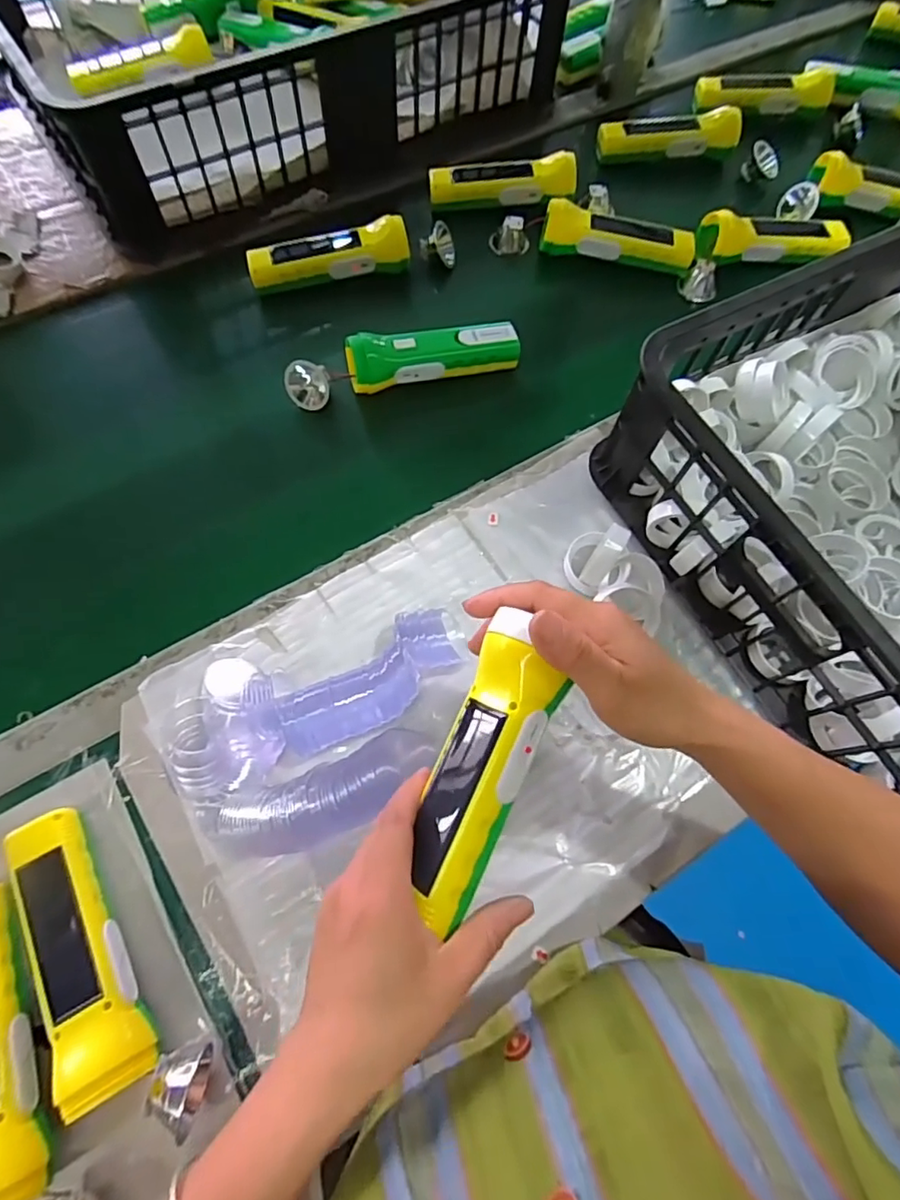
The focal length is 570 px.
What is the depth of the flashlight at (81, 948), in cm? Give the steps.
Opposite edges: (53, 810), (110, 1099)
Real size ≈ 18.1 cm
Apparent size = √((110 − 53)² + (1099 − 810)²) = 295 px
Distance from the camera = focal length × real size ÷ apparent size = 570 × 18.1 ÷ 295 = 35.0 cm
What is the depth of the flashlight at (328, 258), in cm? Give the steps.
Opposite edges: (250, 279), (409, 239)
Real size ≈ 16.9 cm
Apparent size = √((409 − 250)² + (279 − 239)²) = 164 px
Distance from the camera = focal length × real size ÷ apparent size = 570 × 16.9 ÷ 164 = 58.7 cm
